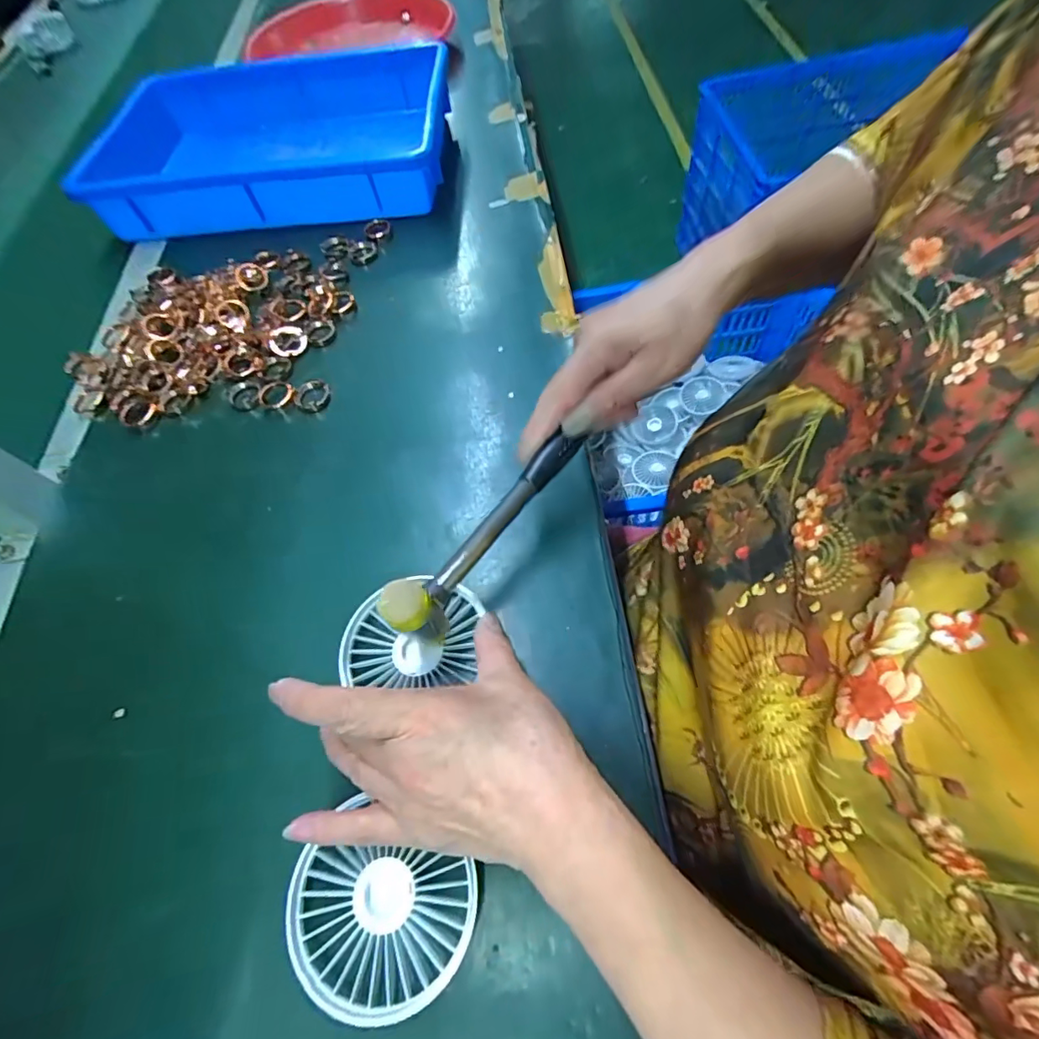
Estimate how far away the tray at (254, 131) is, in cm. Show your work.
Opposite edges: (70, 169), (445, 135)
Physical size ≈ 40.2 cm
Size in the image = √((445 − 70)² + (169 − 135)²) = 377 px
Focal length ≈ 510 px
Distance from the camera = focal length × physical size ÷ size in the image = 510 × 40.2 ÷ 377 = 54.4 cm
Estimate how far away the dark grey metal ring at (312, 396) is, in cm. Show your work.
Opposite edges: (293, 396), (331, 396)
Physical size ≈ 3.0 cm
Size in the image = 331 − 293 = 38 px
Distance from the camera = focal length × physical size ÷ size in the image = 510 × 3.0 ÷ 38 = 40.3 cm
